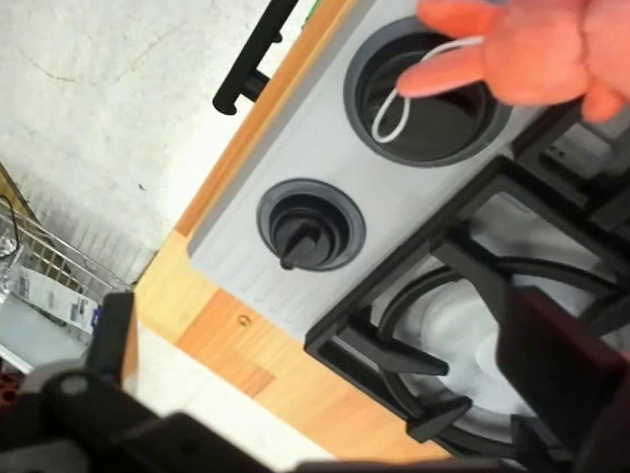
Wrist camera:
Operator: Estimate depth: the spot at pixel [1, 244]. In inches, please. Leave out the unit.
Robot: 45
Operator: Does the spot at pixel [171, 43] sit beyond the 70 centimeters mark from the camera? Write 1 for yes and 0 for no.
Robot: 1
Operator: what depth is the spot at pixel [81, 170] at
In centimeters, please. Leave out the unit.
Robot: 110
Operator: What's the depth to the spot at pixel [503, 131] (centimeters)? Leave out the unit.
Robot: 26
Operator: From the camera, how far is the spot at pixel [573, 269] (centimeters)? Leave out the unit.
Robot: 27
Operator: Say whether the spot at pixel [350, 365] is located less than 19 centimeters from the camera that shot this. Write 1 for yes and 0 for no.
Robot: 0
